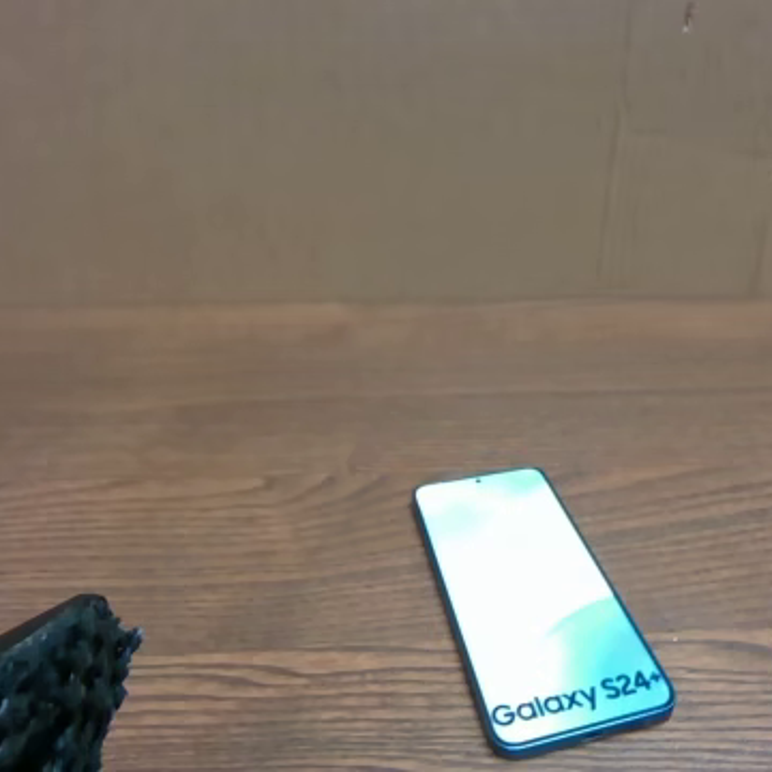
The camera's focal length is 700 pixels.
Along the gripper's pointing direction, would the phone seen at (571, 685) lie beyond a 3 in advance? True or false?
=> True.
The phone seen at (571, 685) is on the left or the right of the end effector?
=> Confirmed: right.
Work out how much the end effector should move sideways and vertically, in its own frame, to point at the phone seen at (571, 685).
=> Move 1.7 in right and 6.0 in down.
